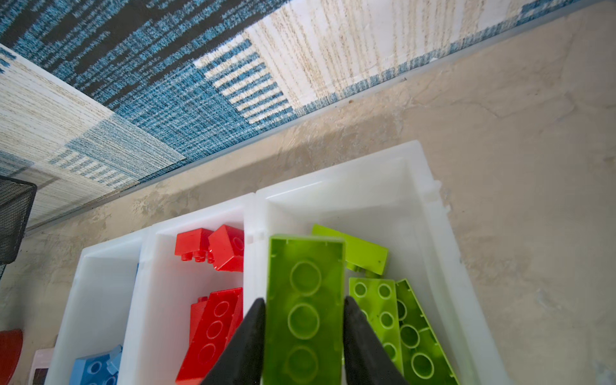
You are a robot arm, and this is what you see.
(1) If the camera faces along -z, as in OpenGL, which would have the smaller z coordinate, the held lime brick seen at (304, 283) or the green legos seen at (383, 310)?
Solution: the green legos
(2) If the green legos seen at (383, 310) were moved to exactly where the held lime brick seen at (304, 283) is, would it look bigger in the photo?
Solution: yes
